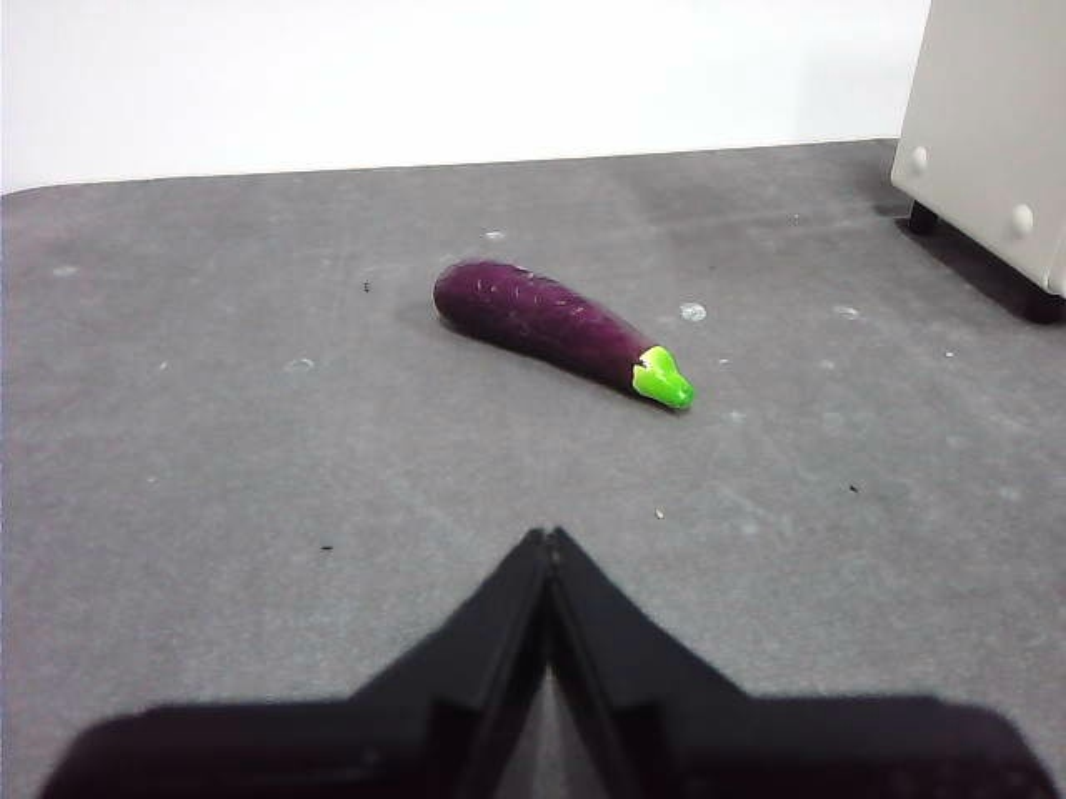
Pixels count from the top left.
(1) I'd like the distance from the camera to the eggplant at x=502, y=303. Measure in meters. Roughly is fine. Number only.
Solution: 0.40
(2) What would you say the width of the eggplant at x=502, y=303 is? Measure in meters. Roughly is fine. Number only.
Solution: 0.04
